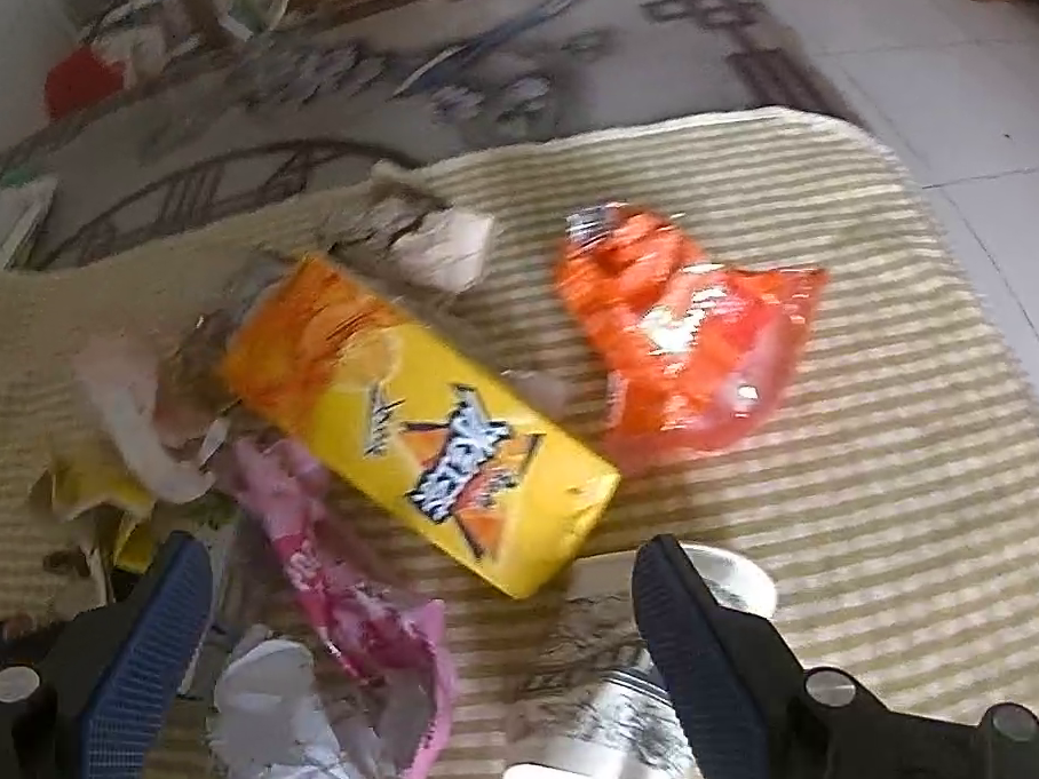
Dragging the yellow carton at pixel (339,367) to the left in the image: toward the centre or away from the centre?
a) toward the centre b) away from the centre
b
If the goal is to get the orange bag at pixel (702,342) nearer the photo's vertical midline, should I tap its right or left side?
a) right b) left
a
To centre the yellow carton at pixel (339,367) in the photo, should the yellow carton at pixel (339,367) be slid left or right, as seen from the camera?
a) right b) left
a
